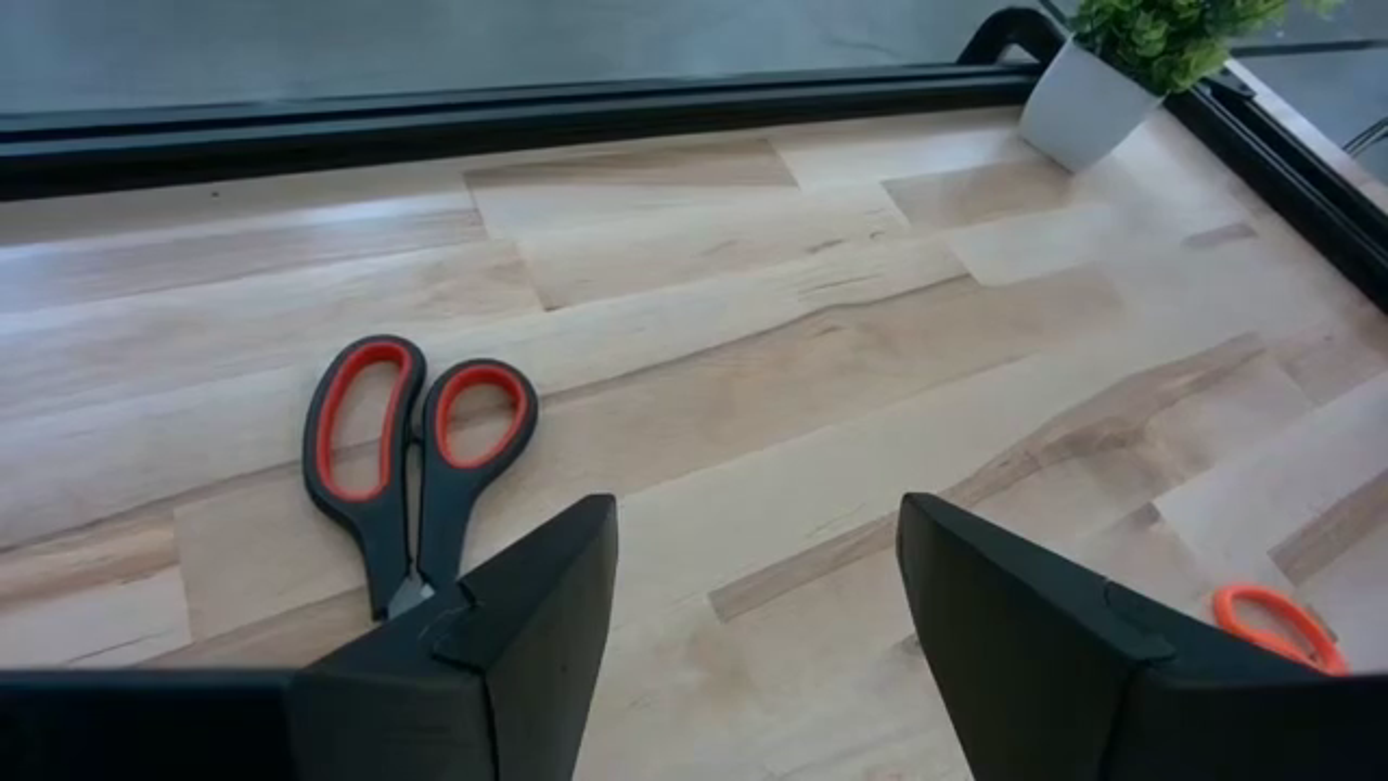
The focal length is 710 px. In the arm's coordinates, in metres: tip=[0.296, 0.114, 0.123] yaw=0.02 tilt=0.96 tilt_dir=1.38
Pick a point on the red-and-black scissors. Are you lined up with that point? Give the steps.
Red-and-black scissors: at (369, 510)
Spot straight below the gripper: (612, 690)
Gap right in the picture ≈ -0.082 m
Gap up in the picture ≈ 0.048 m
Picture right, in the arm's axes = (cos(yaw), sin(yaw)) = (cos(0.02), sin(0.02)) = (1.000, 0.020)
Picture up, in the arm's axes = (-sin(yaw), cos(yaw)) = (-0.020, 1.000)
Move = gap right × picture right + gap up × picture up = -0.082 × (1.000, 0.020) + 0.048 × (-0.020, 1.000) = (-0.083, 0.046) m
Target = tip + move = (0.296, 0.114) + (-0.083, 0.046) = (0.213, 0.160) m
Length of the move = √((-0.083)² + 0.046²) = 0.095 m
Lined up (within 0.02 m)? 0.095 ≥ 0.02, so no
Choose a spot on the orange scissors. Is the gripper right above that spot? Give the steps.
Orange scissors: at (1274, 604)
Spot straight below the gripper: (612, 690)
Gap right in the picture ≈ 0.297 m
Gap up in the picture ≈ 0.048 m
Picture right, in the arm's axes = (cos(yaw), sin(yaw)) = (cos(0.02), sin(0.02)) = (1.000, 0.020)
Picture up, in the arm's axes = (-sin(yaw), cos(yaw)) = (-0.020, 1.000)
Move = gap right × picture right + gap up × picture up = 0.297 × (1.000, 0.020) + 0.048 × (-0.020, 1.000) = (0.296, 0.054) m
Target = tip + move = (0.296, 0.114) + (0.296, 0.054) = (0.592, 0.168) m
Length of the move = √(0.296² + 0.054²) = 0.301 m
Lined up (within 0.02 m)? 0.301 ≥ 0.02, so no
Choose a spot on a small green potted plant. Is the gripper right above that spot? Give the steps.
Small green potted plant: at (1150, 44)
Spot straight below the gripper: (612, 690)
Gap right in the picture ≈ 0.273 m
Gap up in the picture ≈ 0.342 m
Picture right, in the arm's axes = (cos(yaw), sin(yaw)) = (cos(0.02), sin(0.02)) = (1.000, 0.020)
Picture up, in the arm's axes = (-sin(yaw), cos(yaw)) = (-0.020, 1.000)
Move = gap right × picture right + gap up × picture up = 0.273 × (1.000, 0.020) + 0.342 × (-0.020, 1.000) = (0.266, 0.347) m
Target = tip + move = (0.296, 0.114) + (0.266, 0.347) = (0.562, 0.461) m
Length of the move = √(0.266² + 0.347²) = 0.437 m
Lined up (within 0.02 m)? 0.437 ≥ 0.02, so no
